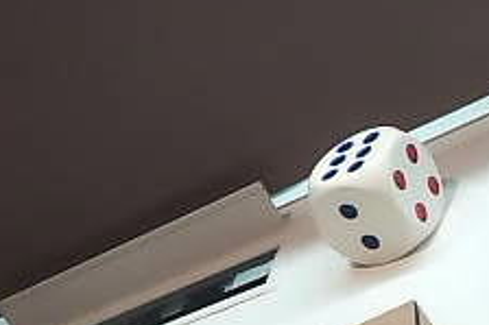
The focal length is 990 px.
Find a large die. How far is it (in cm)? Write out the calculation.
Location: (378, 197)
Edge pixels: (316, 226), (435, 166)
Size in pixels = sqrt((435 - 316)^2 + (226 - 166)^2) = 133 px
True size: about 10.6 cm
Depth = focal length * true size / size in pixels = 990 * 10.6 / 133 = 78.9 cm
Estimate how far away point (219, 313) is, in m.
0.89
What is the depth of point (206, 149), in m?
0.96
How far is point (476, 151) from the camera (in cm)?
85.3
